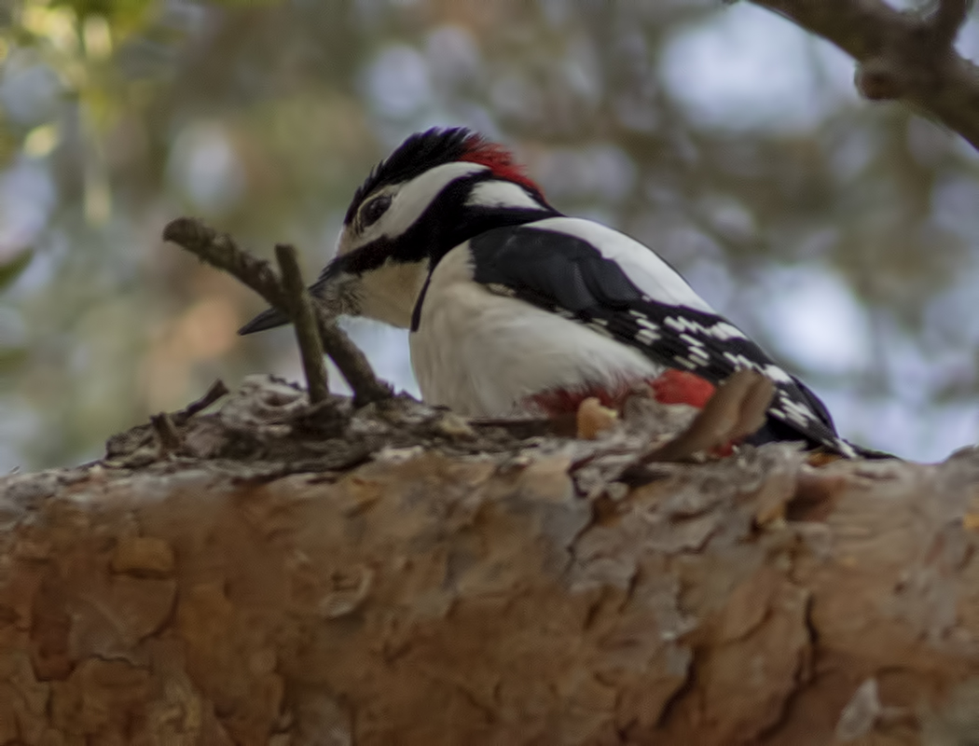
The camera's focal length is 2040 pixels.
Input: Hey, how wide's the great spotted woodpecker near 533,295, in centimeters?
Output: about 5.8 centimetres
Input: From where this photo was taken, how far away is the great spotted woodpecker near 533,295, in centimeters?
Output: about 54.4 centimetres
